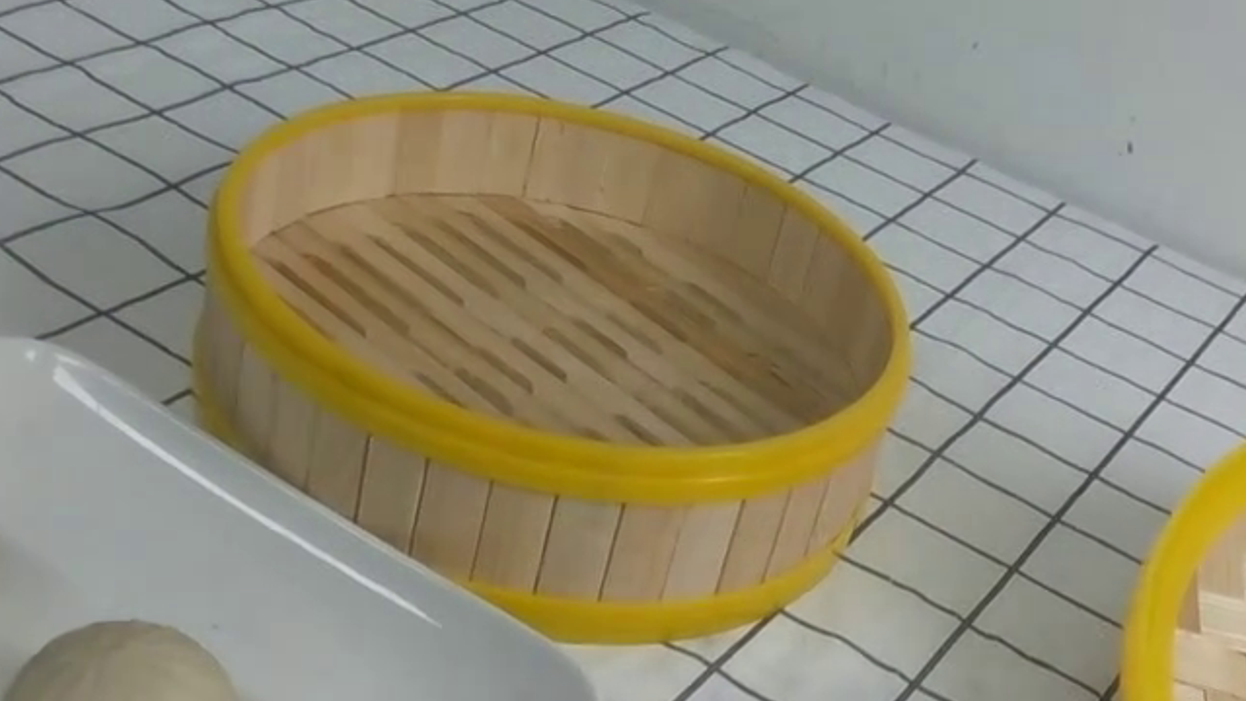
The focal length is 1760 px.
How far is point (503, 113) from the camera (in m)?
0.63
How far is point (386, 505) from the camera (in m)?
0.49
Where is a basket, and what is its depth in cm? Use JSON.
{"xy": [553, 349], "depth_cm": 58.0}
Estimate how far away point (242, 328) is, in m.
0.50
